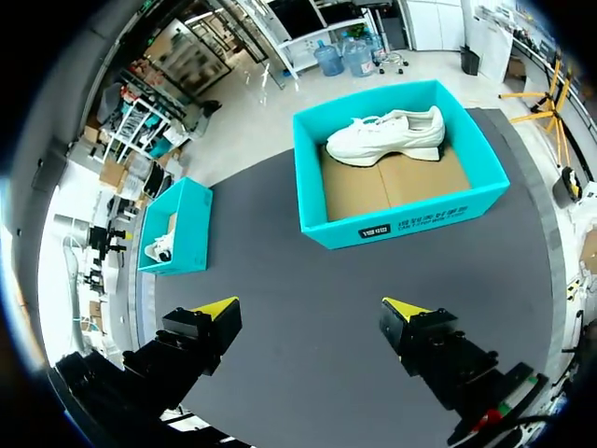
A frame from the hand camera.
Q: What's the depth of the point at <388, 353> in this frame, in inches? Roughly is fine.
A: Roughly 13 in
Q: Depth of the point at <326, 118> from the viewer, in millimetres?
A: Roughly 420 mm
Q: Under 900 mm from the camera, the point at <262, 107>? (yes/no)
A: No
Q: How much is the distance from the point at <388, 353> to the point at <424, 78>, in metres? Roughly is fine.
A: Roughly 2.29 m
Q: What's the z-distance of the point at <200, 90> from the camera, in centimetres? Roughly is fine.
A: Roughly 329 cm
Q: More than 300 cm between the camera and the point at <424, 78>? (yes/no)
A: No
